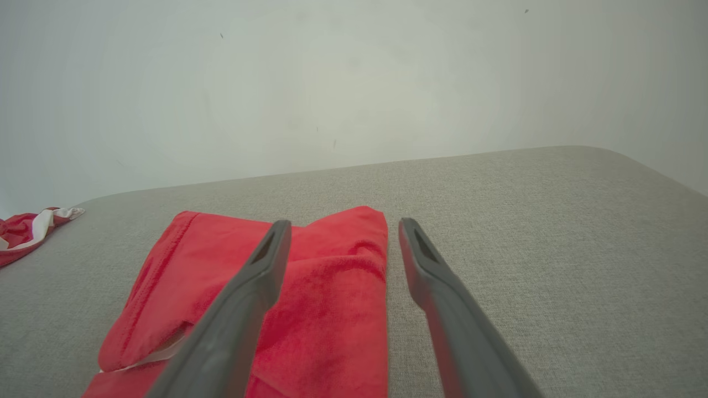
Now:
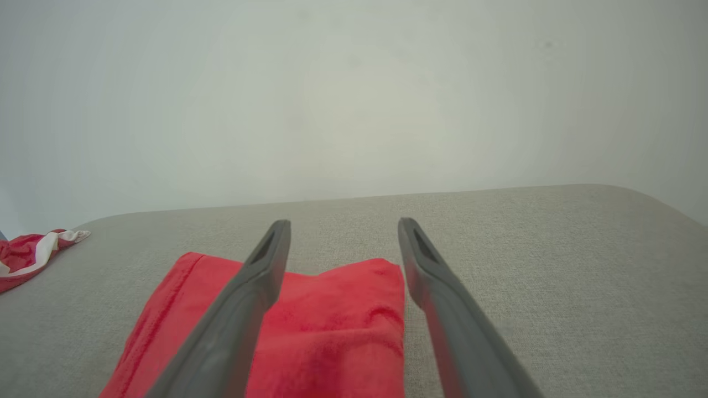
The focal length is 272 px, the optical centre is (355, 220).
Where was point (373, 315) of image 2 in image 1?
[357, 247]
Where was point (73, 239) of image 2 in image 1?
[68, 215]
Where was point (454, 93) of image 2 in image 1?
[437, 61]
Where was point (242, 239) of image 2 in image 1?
[235, 204]
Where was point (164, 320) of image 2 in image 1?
[167, 266]
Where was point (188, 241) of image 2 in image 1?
[183, 210]
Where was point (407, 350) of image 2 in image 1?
[390, 282]
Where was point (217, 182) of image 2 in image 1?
[207, 160]
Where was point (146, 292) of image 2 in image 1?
[146, 253]
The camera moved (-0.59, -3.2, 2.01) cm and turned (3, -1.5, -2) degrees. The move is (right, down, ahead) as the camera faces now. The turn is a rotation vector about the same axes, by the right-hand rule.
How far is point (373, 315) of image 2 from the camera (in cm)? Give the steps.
Match in image 1: (357, 247)
Lens distortion: small
Corrected for the turn = (357, 247) rotated by (-3, 1.5, 2) degrees = (363, 262)
Parallax in y = 262 - 315 = -53 px
Pixels from centre = 262 - 220 = 42 px
Depth = (focal length * move down - pixels from centre * move ahead) / parallax = (272 * (-3.2) - 42 * 2.01) / (-53) = (-870.4 - 84.42) / (-53) = -954.82 / (-53) = 18.0 cm
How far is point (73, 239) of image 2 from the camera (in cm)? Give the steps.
Match in image 1: (68, 215)
Lens distortion: too large to triangulate
Depth ~ 43.7 cm
